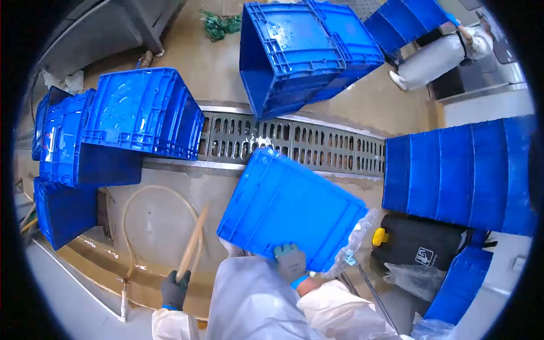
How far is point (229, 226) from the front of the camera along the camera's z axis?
432mm

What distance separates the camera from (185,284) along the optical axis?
355mm

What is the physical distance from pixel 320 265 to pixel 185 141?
723 mm

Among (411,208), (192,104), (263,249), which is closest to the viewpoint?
(263,249)

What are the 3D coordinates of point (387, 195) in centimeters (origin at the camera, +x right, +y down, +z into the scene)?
(86.5, 18.8, 116.3)

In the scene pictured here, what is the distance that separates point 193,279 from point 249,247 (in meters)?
0.78

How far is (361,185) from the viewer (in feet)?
3.83

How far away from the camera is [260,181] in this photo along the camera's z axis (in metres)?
0.42

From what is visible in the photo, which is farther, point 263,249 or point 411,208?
point 411,208

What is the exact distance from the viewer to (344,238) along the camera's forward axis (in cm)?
48.5

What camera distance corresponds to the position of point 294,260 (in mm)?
414

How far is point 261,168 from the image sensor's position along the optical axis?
1.392 feet

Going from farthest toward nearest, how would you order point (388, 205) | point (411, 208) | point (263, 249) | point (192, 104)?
point (388, 205) → point (411, 208) → point (192, 104) → point (263, 249)

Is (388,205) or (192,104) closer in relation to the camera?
(192,104)

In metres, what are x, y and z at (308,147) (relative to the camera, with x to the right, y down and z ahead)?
(0.201, -0.158, 1.094)

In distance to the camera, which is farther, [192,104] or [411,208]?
[411,208]

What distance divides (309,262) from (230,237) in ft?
0.85

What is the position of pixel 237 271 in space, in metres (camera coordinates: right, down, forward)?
(-0.155, 0.388, 0.588)

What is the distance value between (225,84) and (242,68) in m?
0.15

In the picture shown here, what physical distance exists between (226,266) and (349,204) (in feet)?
1.81

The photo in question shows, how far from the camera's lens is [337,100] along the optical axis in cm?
110.7

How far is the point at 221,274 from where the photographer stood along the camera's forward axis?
0.60m

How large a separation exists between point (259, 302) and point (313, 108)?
109.0cm
